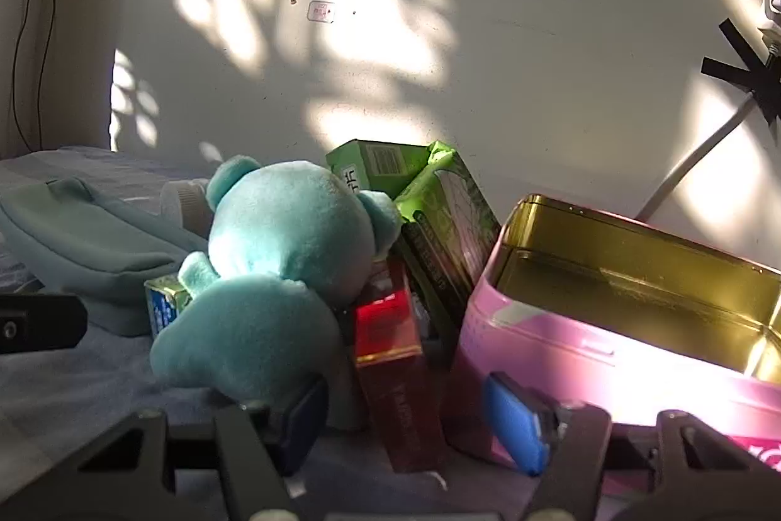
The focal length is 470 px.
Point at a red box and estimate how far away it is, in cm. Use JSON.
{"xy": [392, 346], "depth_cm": 15.5}
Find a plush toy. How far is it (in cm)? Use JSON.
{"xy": [275, 270], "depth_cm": 16.5}
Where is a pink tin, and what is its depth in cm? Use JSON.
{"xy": [653, 396], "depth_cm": 15.1}
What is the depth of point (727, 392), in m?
0.141
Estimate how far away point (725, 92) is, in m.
0.384
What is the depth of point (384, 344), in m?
0.156
